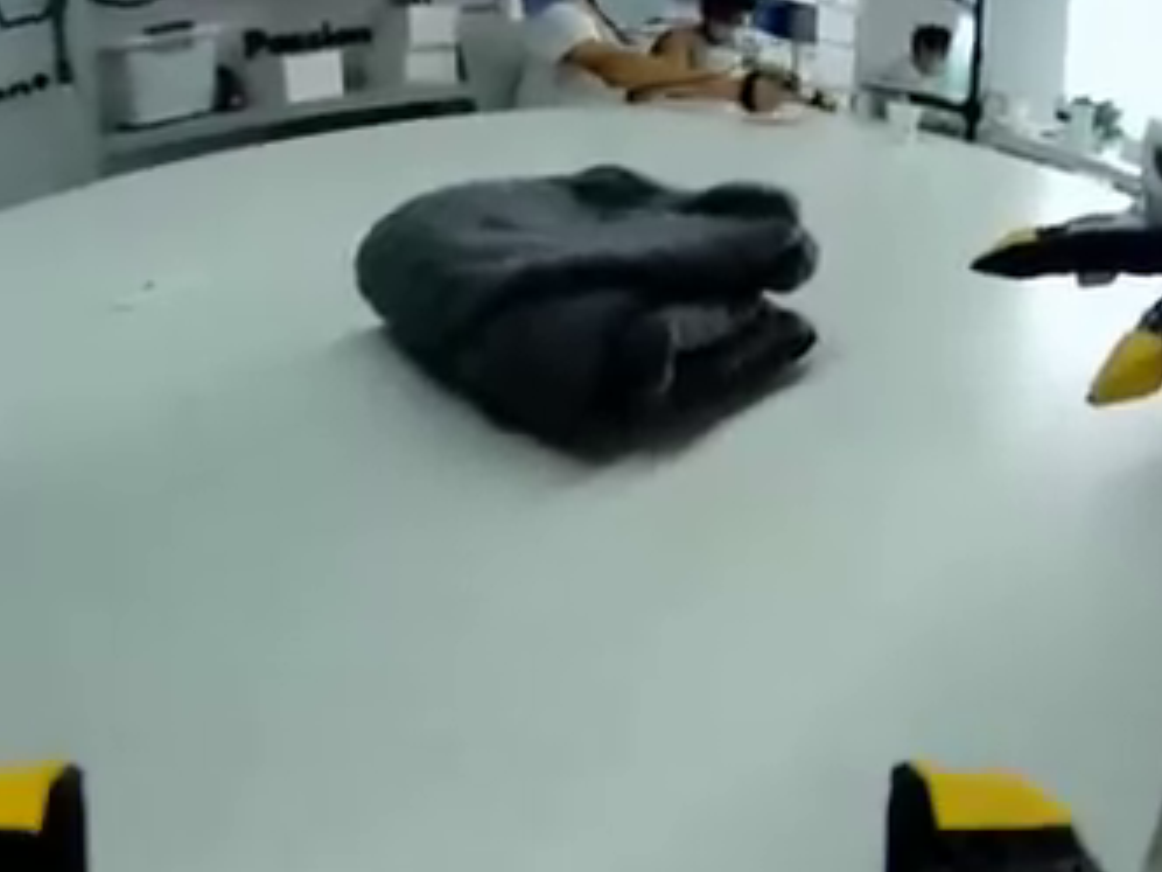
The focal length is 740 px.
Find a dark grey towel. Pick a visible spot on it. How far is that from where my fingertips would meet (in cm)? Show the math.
Where the fingertips would meet: pixel (502, 721), depth ≈ 12.4 cm
Dark grey towel: pixel (589, 306), depth ≈ 29.3 cm
Forward = object depth - fingertip depth = 29.3 - 12.4 = 16.9 cm
Right of the fingertips ≈ 3.2 cm
Down from the fingertips ≈ -10.3 cm
Straight-line distance = √(forward² + right² + down²) = √(16.9² + 3.2² + (-10.3)²) = 20.0 cm
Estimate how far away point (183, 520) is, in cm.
25.9
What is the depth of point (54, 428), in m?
0.32
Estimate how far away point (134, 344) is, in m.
0.40
